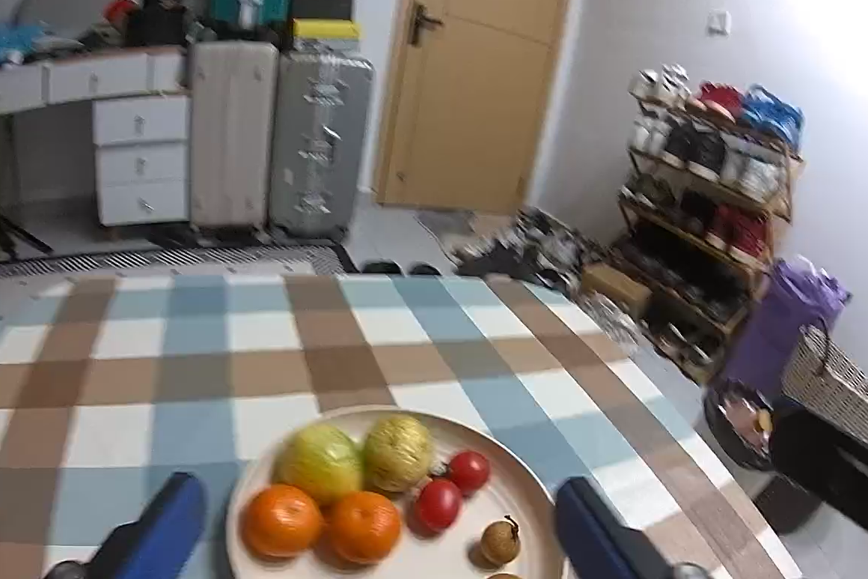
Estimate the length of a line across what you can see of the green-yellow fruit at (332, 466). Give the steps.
Actual span ≈ 5.6 cm
Edge pixels: (282, 442), (363, 482)
Apparent span = √((363 - 282)² + (482 - 442)²) = 90 px
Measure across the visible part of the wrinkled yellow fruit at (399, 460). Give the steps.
Actual span ≈ 5.4 cm
Edge pixels: (394, 413), (403, 493)
Apparent span = √((403 - 394)² + (493 - 413)²) = 81 px
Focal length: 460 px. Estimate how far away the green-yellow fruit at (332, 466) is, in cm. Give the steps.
Distance = focal length × actual span / apparent span = 460 × 5.6 / 90 = 28.6 cm
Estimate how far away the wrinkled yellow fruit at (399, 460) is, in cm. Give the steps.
Distance = focal length × actual span / apparent span = 460 × 5.4 / 81 = 30.7 cm
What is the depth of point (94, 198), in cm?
184.7
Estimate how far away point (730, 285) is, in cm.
135.0
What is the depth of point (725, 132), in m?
1.166
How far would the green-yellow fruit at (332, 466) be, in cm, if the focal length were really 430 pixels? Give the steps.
Distance = focal length × actual span / apparent span = 430 × 5.6 / 90 = 26.8 cm
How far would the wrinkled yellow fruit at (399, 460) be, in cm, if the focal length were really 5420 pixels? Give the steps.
Distance = focal length × actual span / apparent span = 5420 × 5.4 / 81 = 361.3 cm
